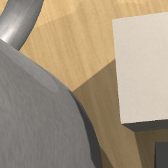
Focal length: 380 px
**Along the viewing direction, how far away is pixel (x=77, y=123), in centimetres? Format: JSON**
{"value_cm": 11.0}

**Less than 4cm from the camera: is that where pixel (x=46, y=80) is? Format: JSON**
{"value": false}

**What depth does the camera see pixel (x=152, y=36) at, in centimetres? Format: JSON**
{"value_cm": 10.3}

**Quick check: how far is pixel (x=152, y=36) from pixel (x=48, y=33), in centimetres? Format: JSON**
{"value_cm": 5.2}

